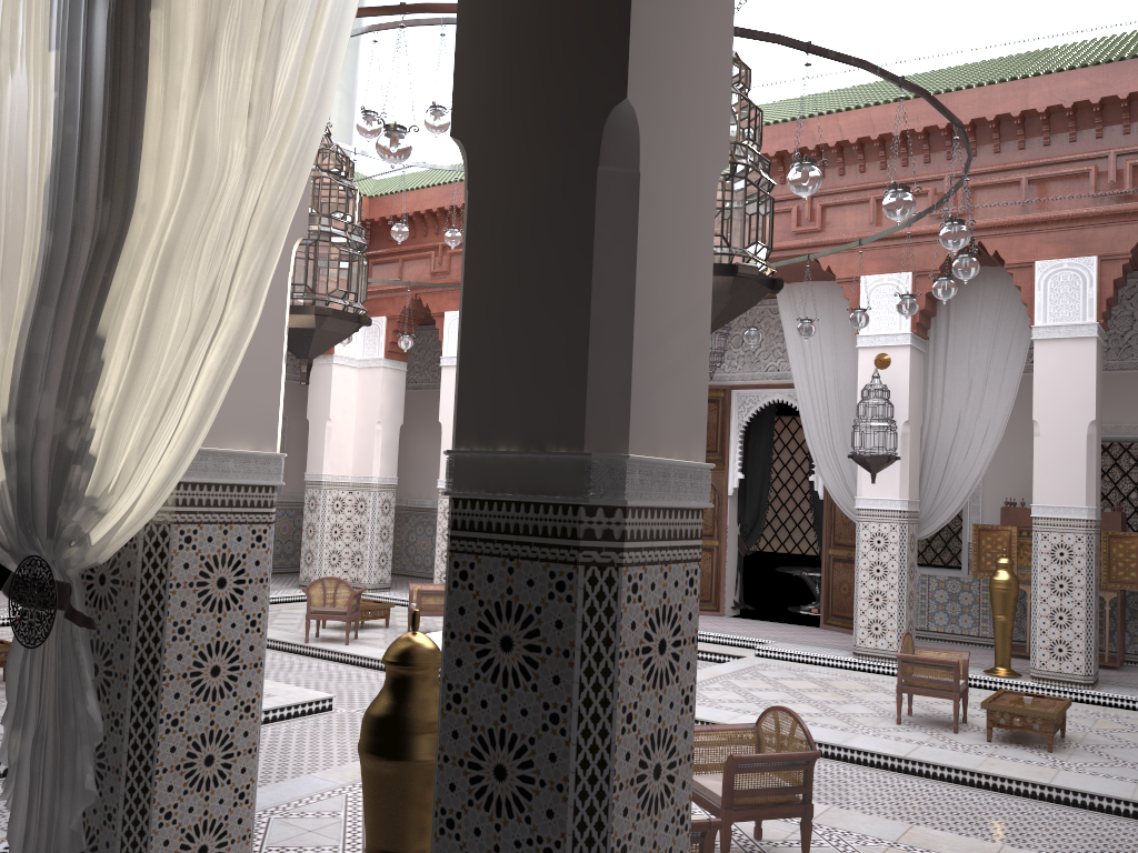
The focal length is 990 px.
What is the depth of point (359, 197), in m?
4.12
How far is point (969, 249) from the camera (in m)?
2.93
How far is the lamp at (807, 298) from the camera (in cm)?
416.7
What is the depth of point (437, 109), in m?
2.92
